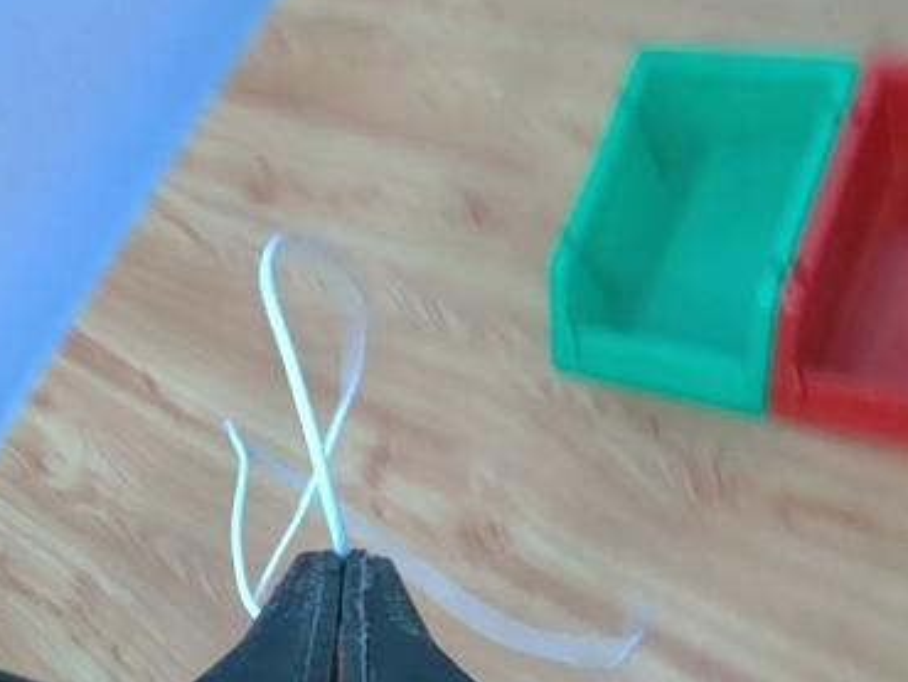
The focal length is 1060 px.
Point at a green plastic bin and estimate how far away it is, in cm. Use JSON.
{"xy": [675, 252], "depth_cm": 62.4}
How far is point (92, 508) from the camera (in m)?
0.774
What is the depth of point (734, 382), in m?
0.536
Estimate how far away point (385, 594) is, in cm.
12.0
